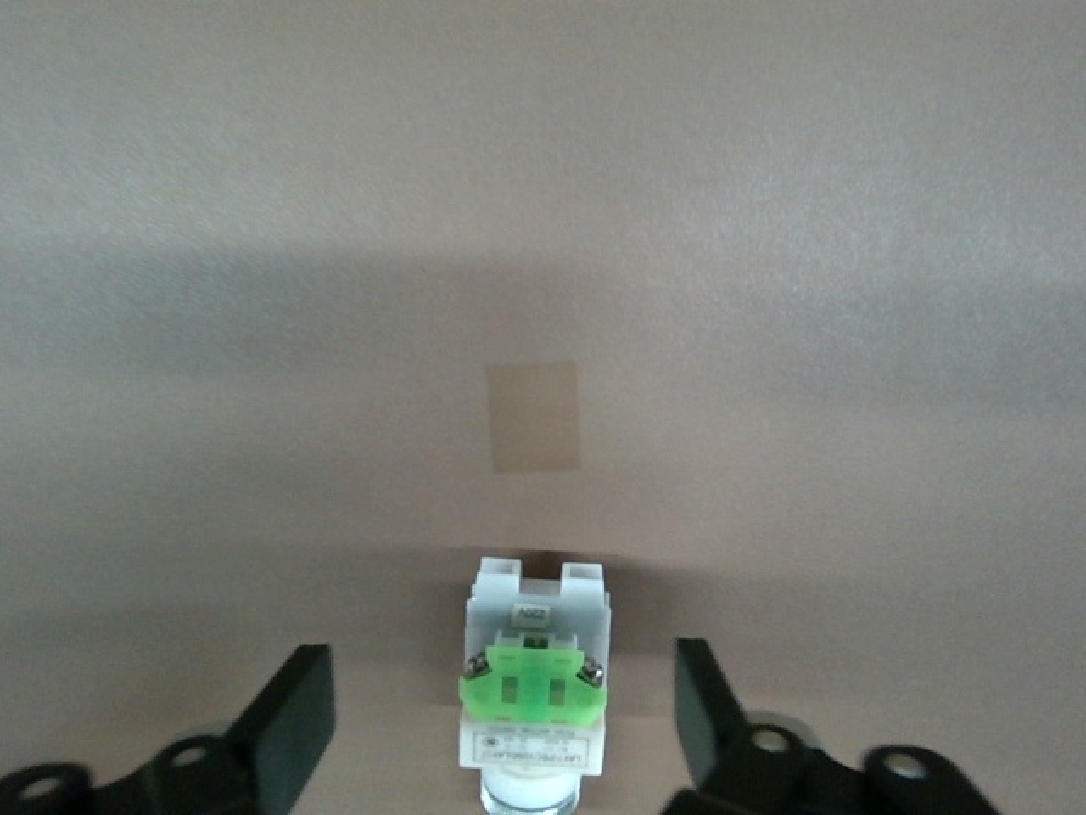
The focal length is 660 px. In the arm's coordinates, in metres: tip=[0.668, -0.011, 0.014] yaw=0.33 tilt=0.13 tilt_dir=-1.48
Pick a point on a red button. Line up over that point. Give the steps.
Red button: pixel (531, 696)
Where the gripper would land: (507, 663)
Error right in the picture ≈ 0.006 m
Error up in the picture ≈ -0.006 m
Picture right, in the arm's axes = (cos(yaw), sin(yaw)) = (cos(0.33), sin(0.33)) = (0.946, 0.324)
Picture up, in the arm's axes = (-sin(yaw), cos(yaw)) = (-0.324, 0.946)
Move = error right · picture right + error up · picture up = 0.006 · (0.946, 0.324) + (-0.006) · (-0.324, 0.946) = (0.008, -0.004) m
Target = tip + move = (0.668, -0.011) + (0.008, -0.004) = (0.676, -0.015) m
Distance to move = √(0.008² + (-0.004)²) = 0.009 m
Already lined up (within 0.02 m)? 0.009 < 0.02, so yes
